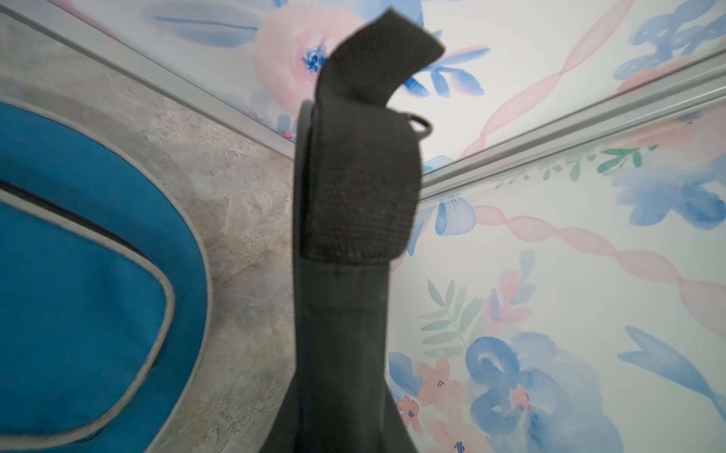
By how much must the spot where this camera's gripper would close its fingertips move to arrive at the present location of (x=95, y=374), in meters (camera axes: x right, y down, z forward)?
(-0.115, 0.012, 0.020)

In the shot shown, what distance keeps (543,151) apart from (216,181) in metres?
0.360

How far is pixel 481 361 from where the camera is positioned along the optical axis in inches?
12.94

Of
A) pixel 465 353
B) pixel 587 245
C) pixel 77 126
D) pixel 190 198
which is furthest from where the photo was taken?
pixel 465 353

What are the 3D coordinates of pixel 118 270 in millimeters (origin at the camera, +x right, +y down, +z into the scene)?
(-114, 20, 127)

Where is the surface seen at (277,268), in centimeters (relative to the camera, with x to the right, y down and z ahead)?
(-6.3, 3.5, 22.6)

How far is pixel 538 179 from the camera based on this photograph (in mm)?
330

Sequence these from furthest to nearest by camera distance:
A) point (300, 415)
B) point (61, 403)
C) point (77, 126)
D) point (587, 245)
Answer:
1. point (587, 245)
2. point (77, 126)
3. point (61, 403)
4. point (300, 415)

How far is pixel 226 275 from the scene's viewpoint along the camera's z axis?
19.1cm

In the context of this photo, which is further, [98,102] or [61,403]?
[98,102]

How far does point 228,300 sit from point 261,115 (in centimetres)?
15.7

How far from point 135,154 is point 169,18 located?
0.086 metres

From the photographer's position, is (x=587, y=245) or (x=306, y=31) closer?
(x=306, y=31)

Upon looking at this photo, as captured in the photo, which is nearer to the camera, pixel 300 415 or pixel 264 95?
pixel 300 415

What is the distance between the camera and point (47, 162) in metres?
0.132

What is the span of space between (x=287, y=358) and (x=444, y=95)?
26.0 centimetres

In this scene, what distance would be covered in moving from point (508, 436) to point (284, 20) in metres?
0.442

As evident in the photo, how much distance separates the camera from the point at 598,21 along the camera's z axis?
0.185m

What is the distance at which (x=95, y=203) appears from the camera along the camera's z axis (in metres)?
0.140

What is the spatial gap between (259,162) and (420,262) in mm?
284

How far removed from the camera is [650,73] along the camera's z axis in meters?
0.225

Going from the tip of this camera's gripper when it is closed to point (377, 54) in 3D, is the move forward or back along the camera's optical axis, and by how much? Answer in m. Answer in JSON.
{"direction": "back", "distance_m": 0.042}

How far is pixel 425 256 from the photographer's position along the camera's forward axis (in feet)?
1.345

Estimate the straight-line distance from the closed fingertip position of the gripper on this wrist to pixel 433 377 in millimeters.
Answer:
329

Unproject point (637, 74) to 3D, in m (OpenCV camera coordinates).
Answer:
(0.256, -0.126, 0.225)

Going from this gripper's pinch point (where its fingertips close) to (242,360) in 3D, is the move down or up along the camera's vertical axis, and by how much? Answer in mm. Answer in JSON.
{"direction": "down", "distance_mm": 39}

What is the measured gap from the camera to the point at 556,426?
0.271 metres
